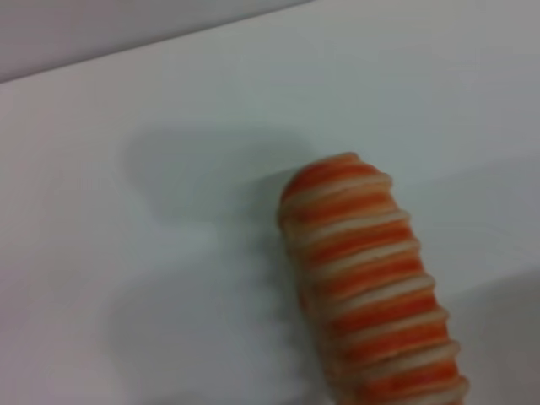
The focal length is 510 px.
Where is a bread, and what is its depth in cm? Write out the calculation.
Position in the image: (366, 287)
Edges: (304, 312), (425, 271)
Size in the image = √((425 − 304)² + (312 − 271)²) = 128 px
Real size ≈ 5.8 cm
Distance = focal length × real size / size in the image = 510 × 5.8 / 128 = 23.1 cm
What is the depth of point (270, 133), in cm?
30.2
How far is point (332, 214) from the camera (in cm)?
23.2
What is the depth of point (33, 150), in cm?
29.3
